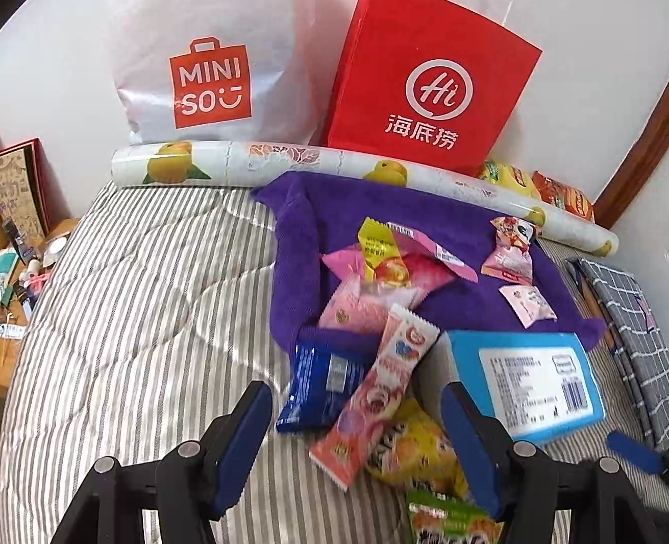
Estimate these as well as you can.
Ranking the lemon-printed roll at (x=311, y=161) and the purple towel at (x=301, y=238) by distance from the camera, which comes out farther?
The lemon-printed roll.
Quick one: depth of point (x=509, y=428)?
15.5 centimeters.
Give the depth of the long pink wafer packet at (x=377, y=391) relative to the camera.
17.9 centimeters.
What depth does the camera see the light blue box at (x=525, y=386) at?
17.6 centimeters.
Say the depth of the striped quilt at (x=132, y=309).
22.3 centimeters.
